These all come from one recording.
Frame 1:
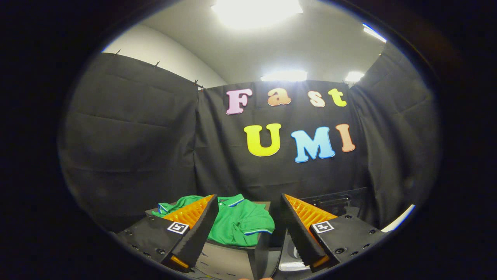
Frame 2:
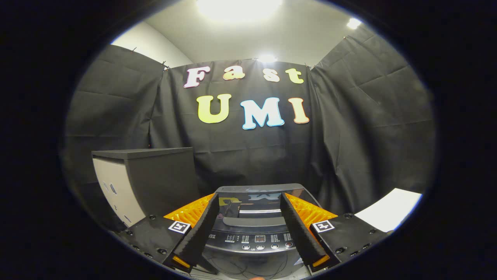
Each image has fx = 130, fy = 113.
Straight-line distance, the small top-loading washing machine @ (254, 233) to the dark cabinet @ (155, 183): 0.28 meters.
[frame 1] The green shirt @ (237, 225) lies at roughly 0.26 meters from the camera.
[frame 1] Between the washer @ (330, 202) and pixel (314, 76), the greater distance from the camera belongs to pixel (314, 76).
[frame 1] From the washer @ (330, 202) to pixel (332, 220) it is 0.45 meters.
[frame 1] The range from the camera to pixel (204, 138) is 1.08 meters.
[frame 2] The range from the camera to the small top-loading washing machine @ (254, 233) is 0.22 meters.
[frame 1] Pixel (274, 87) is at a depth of 1.19 meters.
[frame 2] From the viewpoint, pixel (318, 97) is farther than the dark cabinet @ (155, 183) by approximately 0.86 meters.
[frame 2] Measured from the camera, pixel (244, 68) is 1.14 meters away.
